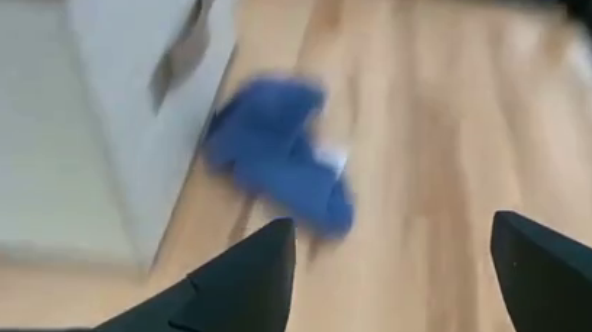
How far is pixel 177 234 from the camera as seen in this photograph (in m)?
0.360

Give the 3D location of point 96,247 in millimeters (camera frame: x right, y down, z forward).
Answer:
(-130, 53, 326)

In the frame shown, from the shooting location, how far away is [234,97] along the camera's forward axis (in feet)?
1.314

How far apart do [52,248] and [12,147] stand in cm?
10.5

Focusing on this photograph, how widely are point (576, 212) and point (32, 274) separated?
43.3 centimetres

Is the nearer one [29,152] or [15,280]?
[29,152]

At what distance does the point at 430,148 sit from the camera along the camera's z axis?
0.442 metres

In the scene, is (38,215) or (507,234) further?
(38,215)

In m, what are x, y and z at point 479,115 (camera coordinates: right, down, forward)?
(0.197, -0.054, 0.485)

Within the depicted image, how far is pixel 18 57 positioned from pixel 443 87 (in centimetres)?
41.6

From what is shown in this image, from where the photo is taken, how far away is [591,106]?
20.31 inches

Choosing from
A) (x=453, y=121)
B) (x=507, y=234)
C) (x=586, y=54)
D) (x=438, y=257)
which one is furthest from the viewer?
(x=586, y=54)

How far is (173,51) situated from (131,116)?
0.075 meters

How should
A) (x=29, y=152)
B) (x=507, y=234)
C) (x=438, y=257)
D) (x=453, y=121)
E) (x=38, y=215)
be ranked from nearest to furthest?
(x=507, y=234) < (x=29, y=152) < (x=38, y=215) < (x=438, y=257) < (x=453, y=121)

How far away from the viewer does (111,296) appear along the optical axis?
1.057 ft

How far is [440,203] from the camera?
1.296 ft

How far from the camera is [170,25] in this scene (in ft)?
1.040

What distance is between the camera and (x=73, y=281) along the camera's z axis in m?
0.328

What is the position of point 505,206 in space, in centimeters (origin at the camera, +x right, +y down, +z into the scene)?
(18.6, 3.6, 39.9)

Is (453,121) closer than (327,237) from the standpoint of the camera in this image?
No

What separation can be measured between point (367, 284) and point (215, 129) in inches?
6.98

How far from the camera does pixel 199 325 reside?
6.5cm

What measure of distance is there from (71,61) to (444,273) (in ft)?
0.920
